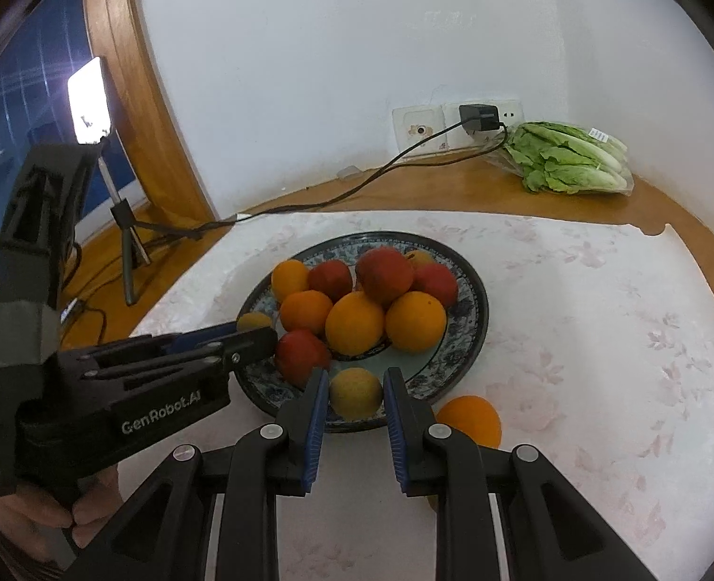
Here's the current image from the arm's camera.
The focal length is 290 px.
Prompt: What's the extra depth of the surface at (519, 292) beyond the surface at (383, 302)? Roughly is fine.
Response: 30 millimeters

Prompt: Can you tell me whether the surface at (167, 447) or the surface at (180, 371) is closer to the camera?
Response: The surface at (180, 371)

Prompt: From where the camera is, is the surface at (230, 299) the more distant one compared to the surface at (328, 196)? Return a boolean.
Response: False

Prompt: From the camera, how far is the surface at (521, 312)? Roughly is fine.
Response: 178 millimeters

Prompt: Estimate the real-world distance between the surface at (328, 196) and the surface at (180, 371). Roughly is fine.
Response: 360 millimeters

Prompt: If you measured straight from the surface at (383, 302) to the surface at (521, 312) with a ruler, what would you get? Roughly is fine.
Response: 100 millimeters

